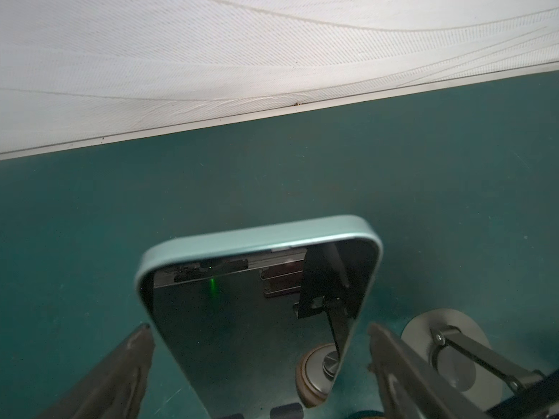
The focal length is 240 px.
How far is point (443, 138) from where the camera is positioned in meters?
0.28

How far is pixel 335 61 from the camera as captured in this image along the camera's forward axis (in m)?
0.24

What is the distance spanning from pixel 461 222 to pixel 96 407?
0.996 ft

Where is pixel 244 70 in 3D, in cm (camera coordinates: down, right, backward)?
(-12.5, -3.5, -22.8)

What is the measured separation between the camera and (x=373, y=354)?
100 millimetres

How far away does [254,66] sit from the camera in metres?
0.23

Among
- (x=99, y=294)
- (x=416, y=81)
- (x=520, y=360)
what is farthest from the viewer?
(x=416, y=81)

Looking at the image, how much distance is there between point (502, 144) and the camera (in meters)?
0.28

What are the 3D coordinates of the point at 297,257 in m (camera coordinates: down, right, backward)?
(0.012, 0.005, -0.068)

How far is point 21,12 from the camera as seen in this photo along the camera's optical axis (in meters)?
0.14

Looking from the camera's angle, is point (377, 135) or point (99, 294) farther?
point (377, 135)

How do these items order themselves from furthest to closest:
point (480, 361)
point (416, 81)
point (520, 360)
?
1. point (416, 81)
2. point (520, 360)
3. point (480, 361)

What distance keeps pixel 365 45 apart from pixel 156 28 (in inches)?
7.32

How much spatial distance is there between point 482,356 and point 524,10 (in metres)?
0.29

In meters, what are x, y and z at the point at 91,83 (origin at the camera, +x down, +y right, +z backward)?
(-0.106, -0.168, -0.199)

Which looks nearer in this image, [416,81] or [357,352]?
[357,352]

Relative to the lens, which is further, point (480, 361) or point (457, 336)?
point (457, 336)

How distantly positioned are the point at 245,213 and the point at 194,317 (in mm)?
166

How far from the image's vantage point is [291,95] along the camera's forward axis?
27.0 cm

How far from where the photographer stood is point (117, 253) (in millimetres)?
219

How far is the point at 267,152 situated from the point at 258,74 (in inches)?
2.84

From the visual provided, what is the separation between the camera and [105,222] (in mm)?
225

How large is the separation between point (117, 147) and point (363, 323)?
29.6cm
